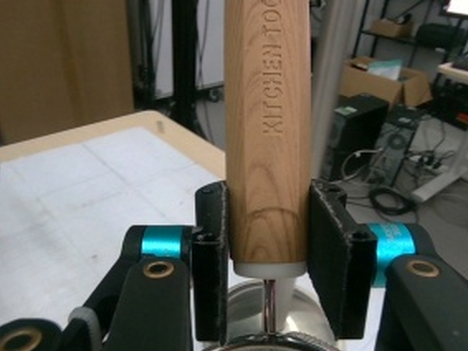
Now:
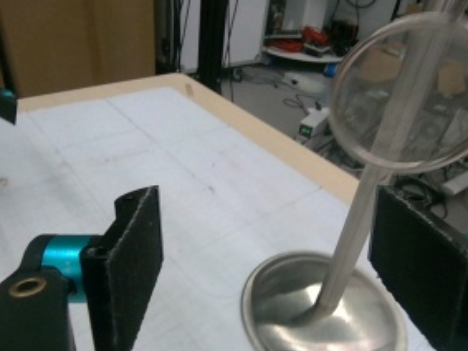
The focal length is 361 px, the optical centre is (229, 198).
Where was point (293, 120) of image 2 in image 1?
hidden
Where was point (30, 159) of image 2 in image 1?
[13, 209]
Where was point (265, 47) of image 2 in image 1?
hidden
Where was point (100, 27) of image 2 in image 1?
[76, 60]
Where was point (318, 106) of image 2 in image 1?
hidden
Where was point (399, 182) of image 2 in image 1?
[372, 193]
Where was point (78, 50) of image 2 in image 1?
[56, 83]
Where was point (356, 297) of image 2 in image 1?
[302, 320]
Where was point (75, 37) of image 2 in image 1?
[52, 70]
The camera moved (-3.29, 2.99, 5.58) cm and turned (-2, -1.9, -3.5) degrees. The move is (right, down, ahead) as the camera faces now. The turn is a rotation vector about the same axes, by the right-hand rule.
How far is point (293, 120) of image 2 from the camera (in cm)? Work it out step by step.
Match in image 1: hidden, so can't triangulate
Estimated depth ~ 208.4 cm
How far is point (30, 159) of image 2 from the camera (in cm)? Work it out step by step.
Match in image 1: (13, 209)
Lens distortion: small
Without the rotation = (13, 209) rotated by (2, 1.9, 3.5) degrees = (29, 184)
Parallax in y = 184 - 159 = 25 px
Pixels from centre = 184 - 198 = -14 px
Depth = (focal length * move down - pixels from centre * move ahead) / parallax = (361 * 2.99 - (-14) * 5.58) / 25 = (1079.39 - (-78.12)) / 25 = 1157.51 / 25 = 46.3 cm
